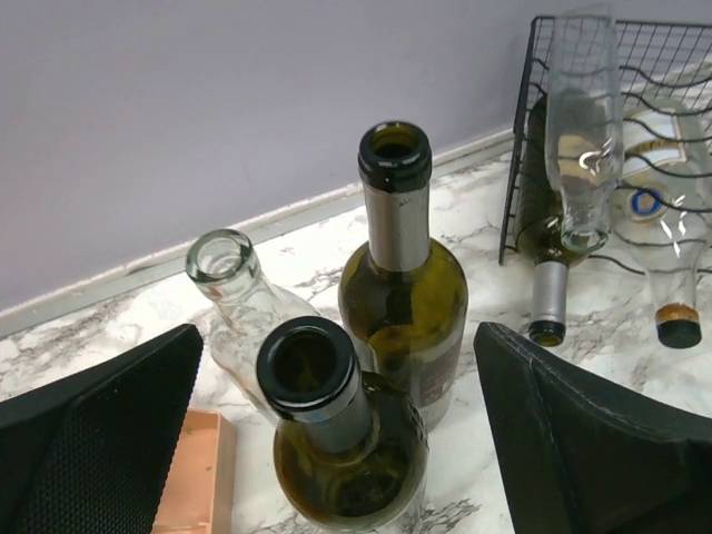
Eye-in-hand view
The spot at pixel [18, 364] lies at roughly 49 cm from the camera.
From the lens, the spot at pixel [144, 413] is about 11 cm away.
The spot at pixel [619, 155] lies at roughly 36 cm from the camera.
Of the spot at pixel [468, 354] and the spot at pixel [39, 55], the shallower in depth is the spot at pixel [39, 55].
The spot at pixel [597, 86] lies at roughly 40 cm from the camera.
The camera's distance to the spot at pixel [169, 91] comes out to 41 cm.
